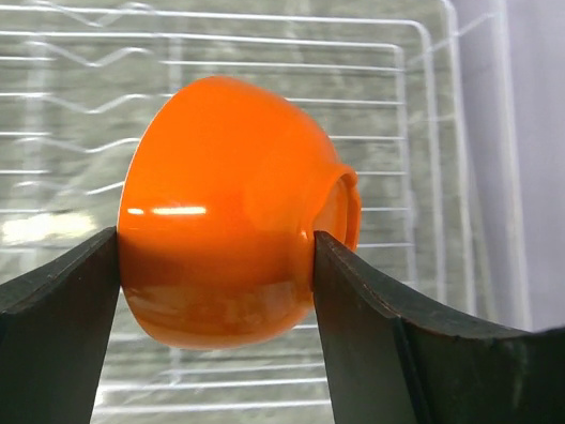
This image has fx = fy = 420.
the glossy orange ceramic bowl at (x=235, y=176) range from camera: 0.136 meters
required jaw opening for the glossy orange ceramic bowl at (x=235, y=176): 0.072 meters
